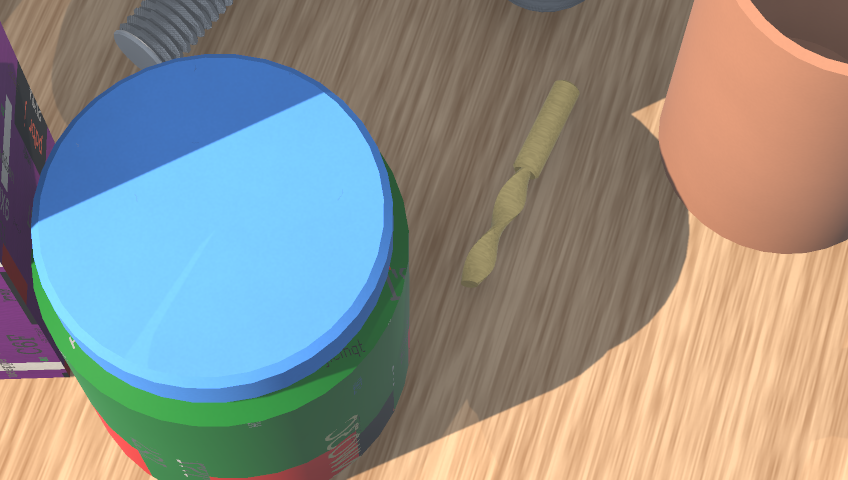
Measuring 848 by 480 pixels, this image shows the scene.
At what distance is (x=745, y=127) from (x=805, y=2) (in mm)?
76

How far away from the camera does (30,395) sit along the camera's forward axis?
49.4 cm

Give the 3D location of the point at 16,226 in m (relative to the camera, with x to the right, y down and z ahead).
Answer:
(-0.097, -0.003, 0.431)

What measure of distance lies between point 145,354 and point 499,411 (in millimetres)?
131

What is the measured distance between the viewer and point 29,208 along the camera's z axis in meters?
0.447

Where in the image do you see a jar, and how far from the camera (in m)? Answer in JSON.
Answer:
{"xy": [226, 270], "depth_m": 0.400}

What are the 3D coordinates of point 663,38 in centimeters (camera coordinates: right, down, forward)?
(7.1, -6.0, 53.5)

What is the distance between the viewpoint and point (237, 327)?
39.5cm

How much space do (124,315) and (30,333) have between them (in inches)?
2.88

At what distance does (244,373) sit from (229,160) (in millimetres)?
51

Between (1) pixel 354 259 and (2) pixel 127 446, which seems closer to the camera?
(1) pixel 354 259

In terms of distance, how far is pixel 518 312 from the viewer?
0.504 metres

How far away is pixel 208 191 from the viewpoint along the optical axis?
407 mm

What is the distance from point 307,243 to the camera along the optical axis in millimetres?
402

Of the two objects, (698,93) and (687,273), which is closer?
(698,93)

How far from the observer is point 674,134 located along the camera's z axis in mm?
499

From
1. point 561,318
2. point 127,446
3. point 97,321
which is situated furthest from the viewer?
point 561,318

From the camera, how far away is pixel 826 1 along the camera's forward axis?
508 mm
